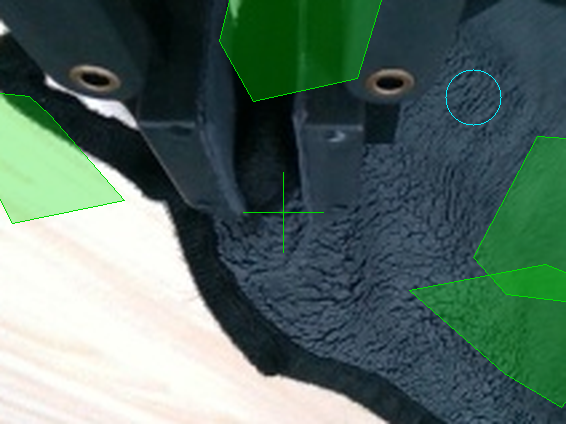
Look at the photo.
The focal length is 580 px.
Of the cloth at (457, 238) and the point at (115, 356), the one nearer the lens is the cloth at (457, 238).
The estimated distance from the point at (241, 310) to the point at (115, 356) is 18.2 cm.
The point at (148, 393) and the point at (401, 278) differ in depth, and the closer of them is the point at (401, 278).
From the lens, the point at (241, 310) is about 12.2 cm away.
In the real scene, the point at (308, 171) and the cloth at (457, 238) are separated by 8.6 cm, point to point.
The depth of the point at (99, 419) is 31.8 cm.
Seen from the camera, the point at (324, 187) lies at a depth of 9.1 cm.
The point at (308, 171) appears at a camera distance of 8.5 cm.
